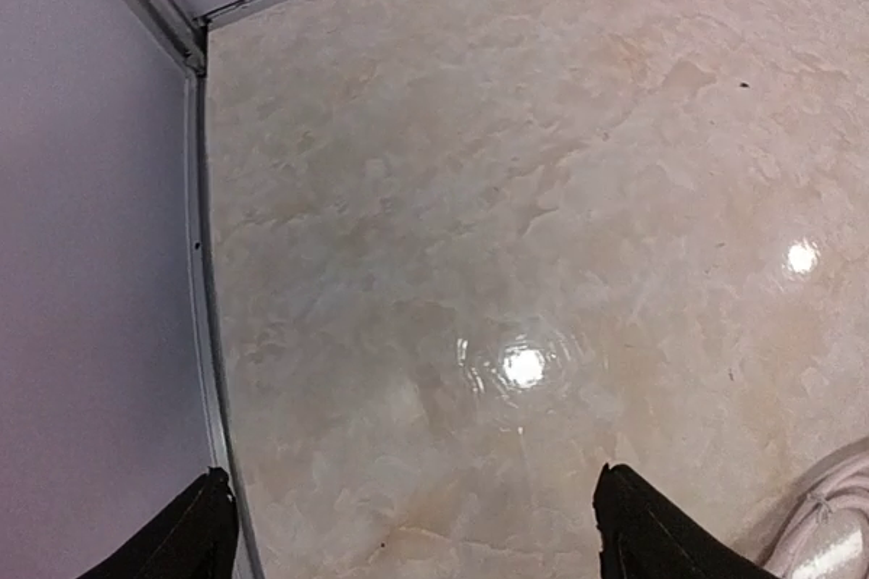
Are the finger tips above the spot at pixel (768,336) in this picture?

No.

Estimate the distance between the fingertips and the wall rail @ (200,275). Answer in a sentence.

The separation between the fingertips and the wall rail @ (200,275) measures 28.9 cm.

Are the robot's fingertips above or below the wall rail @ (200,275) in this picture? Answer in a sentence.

In the picture, the robot's fingertips are below the wall rail @ (200,275).

